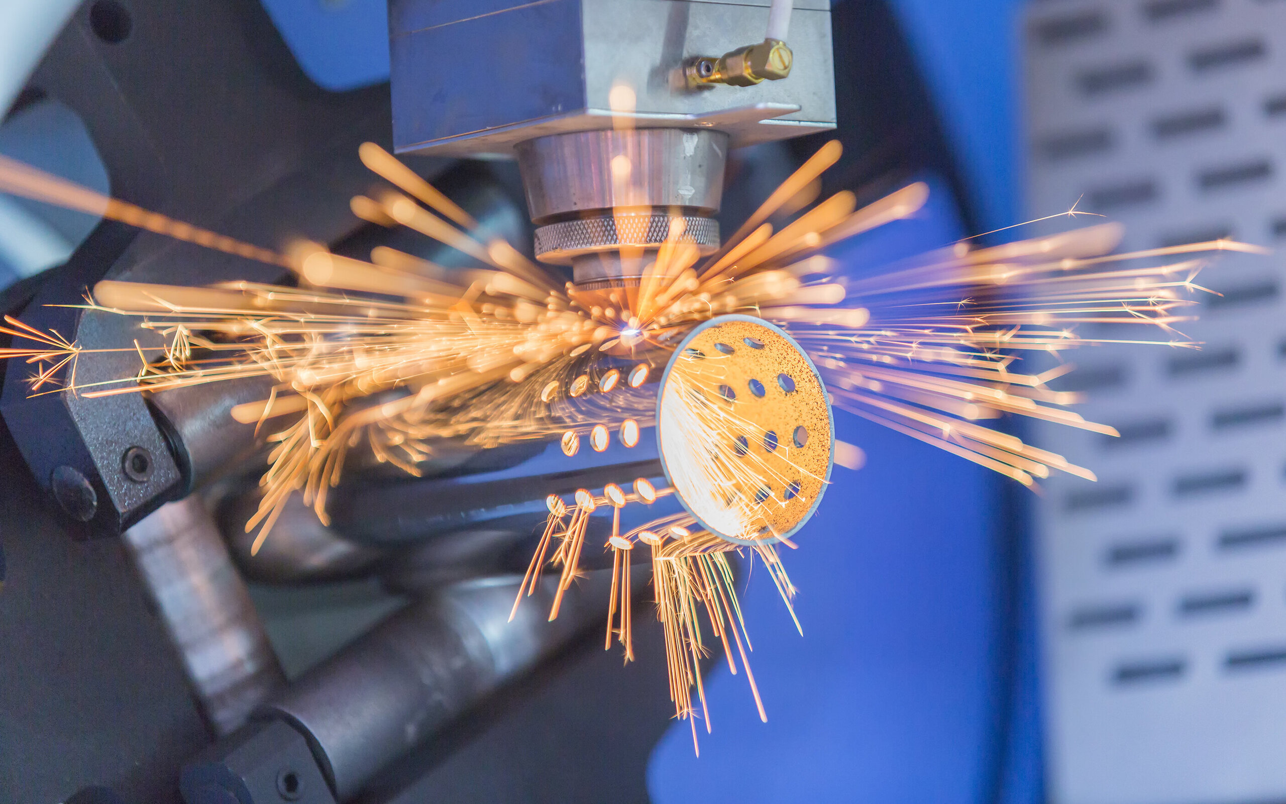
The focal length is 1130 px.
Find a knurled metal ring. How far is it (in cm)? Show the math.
Location: (619, 234)
Edge pixels: (536, 241), (718, 226)
Size in pixels = √((718 - 536)² + (241 - 226)²) = 183 px
Real size ≈ 4.3 cm
Depth = focal length · real size / size in pixels = 1130 · 4.3 / 183 = 26.6 cm
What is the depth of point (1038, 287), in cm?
44.9
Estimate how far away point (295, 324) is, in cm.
36.3
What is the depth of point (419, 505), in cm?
35.1
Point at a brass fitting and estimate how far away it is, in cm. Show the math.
Location: (741, 66)
Edge pixels: (684, 75), (793, 56)
Size in pixels = √((793 - 684)² + (75 - 56)²) = 111 px
Real size ≈ 2.4 cm
Depth = focal length · real size / size in pixels = 1130 · 2.4 / 111 = 24.4 cm
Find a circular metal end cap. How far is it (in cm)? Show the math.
Location: (745, 428)
Edge pixels: (724, 315), (765, 542)
Size in pixels = √((765 - 724)² + (542 - 315)²) = 231 px
Real size ≈ 5.8 cm
Depth = focal length · real size / size in pixels = 1130 · 5.8 / 231 = 28.4 cm
